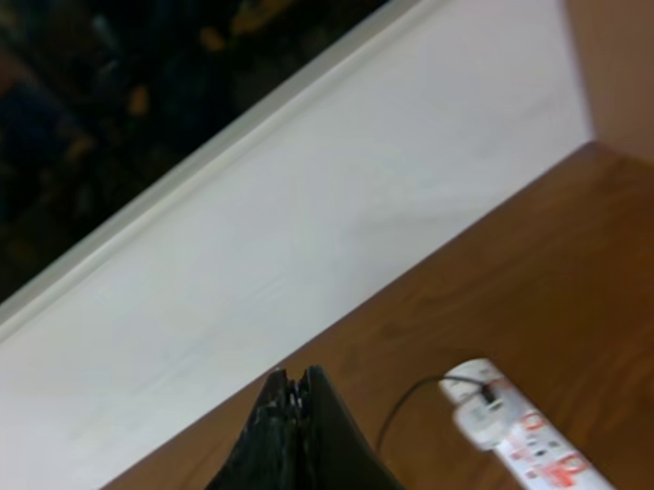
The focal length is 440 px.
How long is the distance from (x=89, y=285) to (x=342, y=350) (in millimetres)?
404

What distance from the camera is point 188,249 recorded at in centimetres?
60.4

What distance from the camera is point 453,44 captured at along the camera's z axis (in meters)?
0.60

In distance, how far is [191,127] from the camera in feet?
5.65

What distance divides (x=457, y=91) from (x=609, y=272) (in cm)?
31.6

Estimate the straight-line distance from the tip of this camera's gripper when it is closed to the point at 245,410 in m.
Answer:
0.71

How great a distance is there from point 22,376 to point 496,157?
0.79m

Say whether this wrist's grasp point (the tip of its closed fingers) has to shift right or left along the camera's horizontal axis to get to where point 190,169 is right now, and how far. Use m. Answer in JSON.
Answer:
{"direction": "left", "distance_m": 0.170}

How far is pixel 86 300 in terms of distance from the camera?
0.58 metres

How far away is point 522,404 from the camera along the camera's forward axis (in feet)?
1.75

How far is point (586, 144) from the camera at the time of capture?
77.3 cm

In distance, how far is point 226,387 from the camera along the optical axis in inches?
29.75

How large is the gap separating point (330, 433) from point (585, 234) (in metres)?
0.71

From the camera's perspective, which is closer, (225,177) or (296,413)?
(296,413)

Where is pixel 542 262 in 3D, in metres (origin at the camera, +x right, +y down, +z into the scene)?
(0.311, 0.025, 0.674)

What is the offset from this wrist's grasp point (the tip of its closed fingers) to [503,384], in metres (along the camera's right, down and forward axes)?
(0.219, 0.132, 0.456)

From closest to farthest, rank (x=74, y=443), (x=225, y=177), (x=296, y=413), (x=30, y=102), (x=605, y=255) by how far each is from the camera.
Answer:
(x=296, y=413) < (x=225, y=177) < (x=605, y=255) < (x=74, y=443) < (x=30, y=102)

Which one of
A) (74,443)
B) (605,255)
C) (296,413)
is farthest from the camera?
(74,443)

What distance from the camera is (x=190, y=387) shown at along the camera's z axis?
72.5cm

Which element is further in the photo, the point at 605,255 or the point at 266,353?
the point at 266,353

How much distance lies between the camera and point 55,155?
1616mm

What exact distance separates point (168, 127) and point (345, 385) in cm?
138.8

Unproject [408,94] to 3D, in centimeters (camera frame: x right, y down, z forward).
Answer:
(10.8, -20.5, 61.3)

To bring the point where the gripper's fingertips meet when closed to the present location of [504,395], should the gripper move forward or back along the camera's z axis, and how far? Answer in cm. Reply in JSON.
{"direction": "forward", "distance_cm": 43.1}

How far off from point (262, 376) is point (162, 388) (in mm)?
170

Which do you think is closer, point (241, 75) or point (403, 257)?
point (403, 257)

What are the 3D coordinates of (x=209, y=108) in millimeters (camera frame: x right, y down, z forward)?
(-468, -541, 1705)
